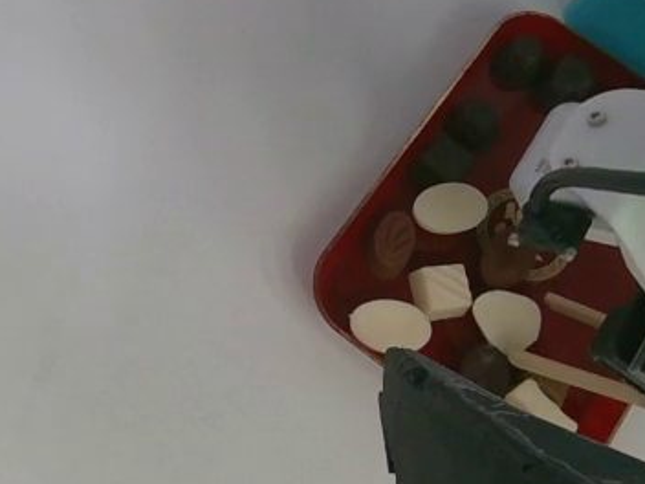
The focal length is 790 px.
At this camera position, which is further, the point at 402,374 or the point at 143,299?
the point at 143,299

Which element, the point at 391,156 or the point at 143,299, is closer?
the point at 143,299

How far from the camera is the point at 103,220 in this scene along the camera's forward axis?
1.314ft

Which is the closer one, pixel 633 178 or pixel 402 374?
pixel 402 374

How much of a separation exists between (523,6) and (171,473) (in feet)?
1.162

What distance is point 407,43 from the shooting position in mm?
490

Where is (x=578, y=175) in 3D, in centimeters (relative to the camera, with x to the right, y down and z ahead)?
(7.6, -2.0, 26.4)

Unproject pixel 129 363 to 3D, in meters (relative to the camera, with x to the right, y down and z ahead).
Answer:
(-0.096, 0.061, 0.380)

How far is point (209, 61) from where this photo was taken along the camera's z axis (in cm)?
45.0

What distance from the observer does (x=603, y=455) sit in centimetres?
10.1

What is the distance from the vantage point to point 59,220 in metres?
0.394

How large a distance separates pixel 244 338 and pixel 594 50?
271mm

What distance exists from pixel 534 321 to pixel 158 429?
0.197 m

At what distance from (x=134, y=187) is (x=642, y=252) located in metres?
0.242

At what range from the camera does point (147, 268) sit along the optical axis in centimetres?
39.9

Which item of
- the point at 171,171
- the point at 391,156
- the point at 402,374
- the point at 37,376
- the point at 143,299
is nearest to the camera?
the point at 402,374

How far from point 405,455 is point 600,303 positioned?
1.155ft

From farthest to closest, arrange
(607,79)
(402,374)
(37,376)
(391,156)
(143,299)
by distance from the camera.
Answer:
(607,79)
(391,156)
(143,299)
(37,376)
(402,374)

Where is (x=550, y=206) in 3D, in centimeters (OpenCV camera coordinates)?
(7.2, -1.1, 27.9)

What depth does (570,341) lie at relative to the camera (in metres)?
0.449

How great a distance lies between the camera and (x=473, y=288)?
0.442 meters

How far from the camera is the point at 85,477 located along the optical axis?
356 mm

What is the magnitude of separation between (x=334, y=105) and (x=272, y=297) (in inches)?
4.79
